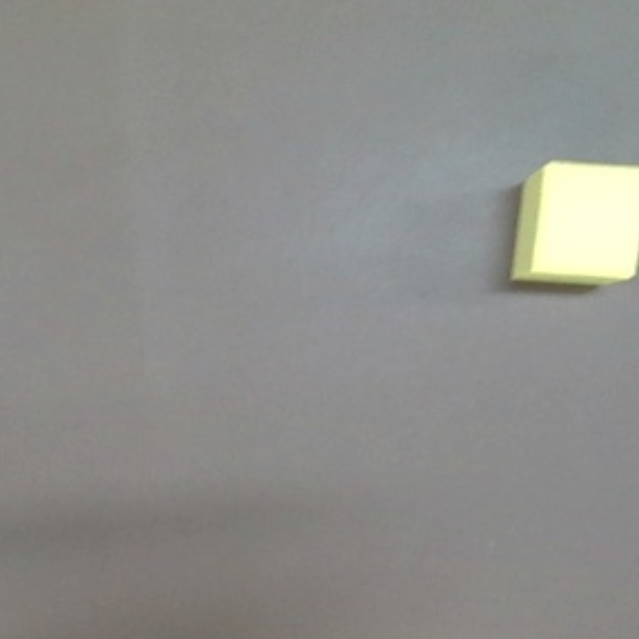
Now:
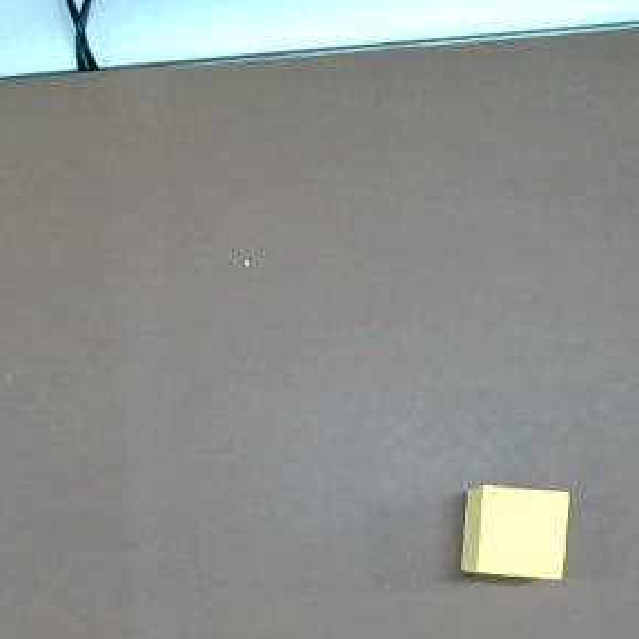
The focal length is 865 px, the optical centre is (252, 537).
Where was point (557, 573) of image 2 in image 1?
[630, 270]
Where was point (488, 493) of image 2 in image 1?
[552, 173]
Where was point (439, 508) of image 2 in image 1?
[490, 203]
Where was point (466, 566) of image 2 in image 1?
[519, 272]
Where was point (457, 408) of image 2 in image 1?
[518, 74]
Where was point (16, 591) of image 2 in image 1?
[7, 312]
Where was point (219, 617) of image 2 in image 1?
[235, 338]
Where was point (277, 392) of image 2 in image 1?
[300, 60]
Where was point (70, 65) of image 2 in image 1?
out of view
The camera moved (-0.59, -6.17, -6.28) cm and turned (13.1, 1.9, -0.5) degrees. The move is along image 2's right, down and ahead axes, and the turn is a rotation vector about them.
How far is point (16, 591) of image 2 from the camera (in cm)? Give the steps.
Match in image 1: (7, 312)
Lens distortion: small
With the camera's turn undone = (7, 312) rotated by (-13.1, -1.9, 0.5) degrees = (-15, 511)
Parallax in y = 511 - 591 = -80 px
Pixels from centre = 511 - 537 = -26 px
Depth = (focal length × move down - pixels from centre × move ahead) / parallax = (865 × (-6.17) - (-26) × (-6.28)) / (-80) = (-5337.05 - 163.28) / (-80) = -5500.33 / (-80) = 68.8 cm
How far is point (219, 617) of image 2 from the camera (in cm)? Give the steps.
Match in image 1: (235, 338)
Lens distortion: small
With the camera's turn undone = (235, 338) rotated by (-13.1, -1.9, 0.5) degrees = (208, 539)
Parallax in y = 539 - 617 = -78 px
Pixels from centre = 539 - 537 = 2 px
Depth = (focal length × move down - pixels from centre × move ahead) / parallax = (865 × (-6.17) - 2 × (-6.28)) / (-78) = (-5337.05 - (-12.56)) / (-78) = -5324.49 / (-78) = 68.3 cm
